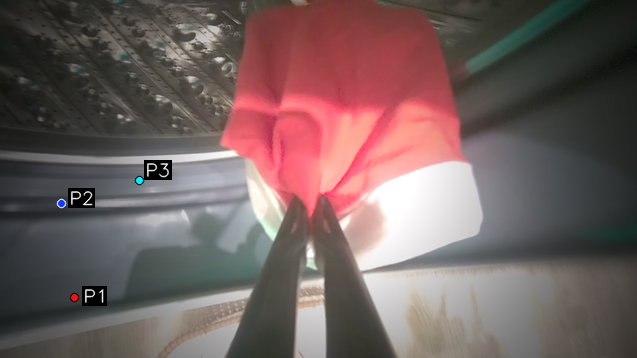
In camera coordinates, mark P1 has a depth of one hundred twenty-one millimetres.
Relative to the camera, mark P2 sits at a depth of one hundred thirty millimetres.
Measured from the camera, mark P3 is one hundred forty-two millimetres away.
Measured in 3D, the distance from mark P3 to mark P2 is forty-two millimetres.
